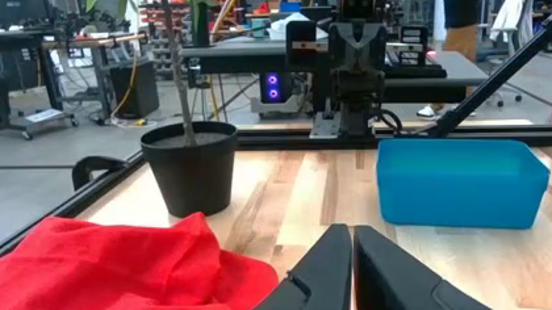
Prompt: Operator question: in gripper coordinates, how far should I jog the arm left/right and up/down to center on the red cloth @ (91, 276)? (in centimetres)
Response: 18.8 cm to the left, 14.1 cm down

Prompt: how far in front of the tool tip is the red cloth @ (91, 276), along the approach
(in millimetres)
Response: 192 mm

